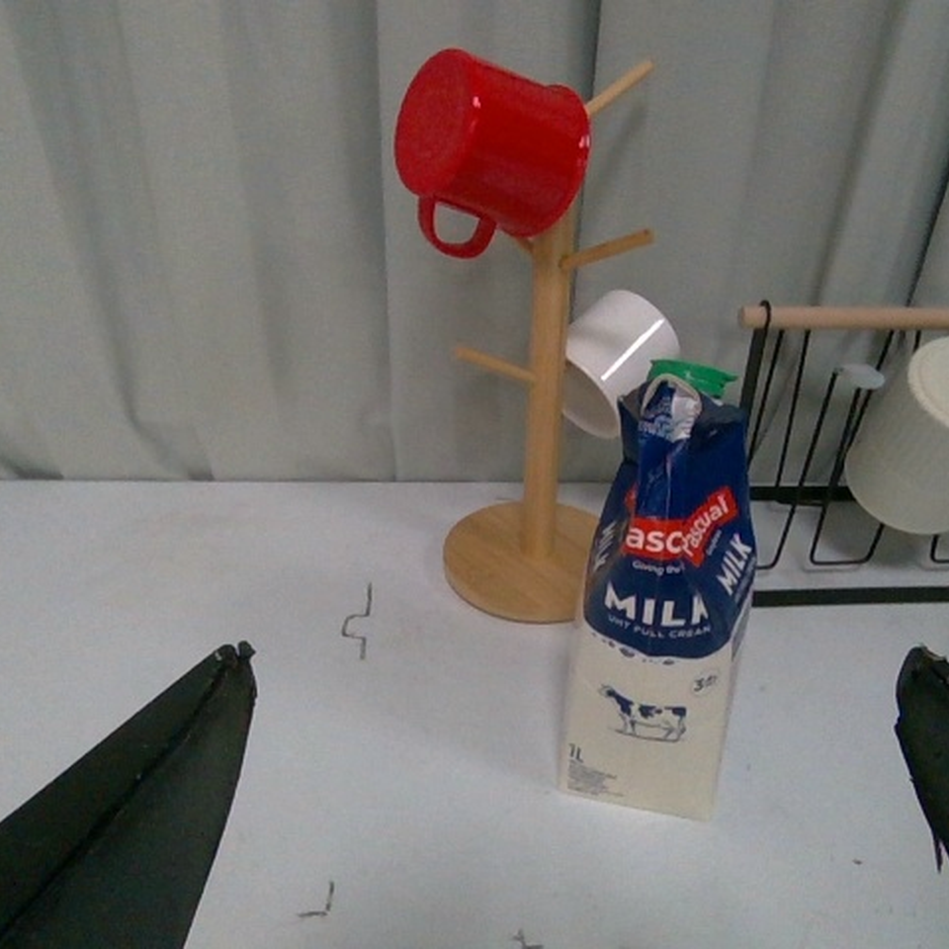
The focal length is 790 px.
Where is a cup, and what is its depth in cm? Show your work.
Position in the image: (491, 139)
Endpoints: (396, 131), (574, 195)
Apparent span = sqrt((574 - 396)^2 + (195 - 131)^2) = 189 px
True span: about 9.1 cm
Depth = focal length * true span / apparent span = 790 * 9.1 / 189 = 38.0 cm
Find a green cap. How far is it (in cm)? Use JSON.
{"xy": [710, 380], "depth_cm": 30.2}
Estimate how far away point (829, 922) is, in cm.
33.4
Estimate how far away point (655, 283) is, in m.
0.518
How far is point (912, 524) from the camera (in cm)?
47.7
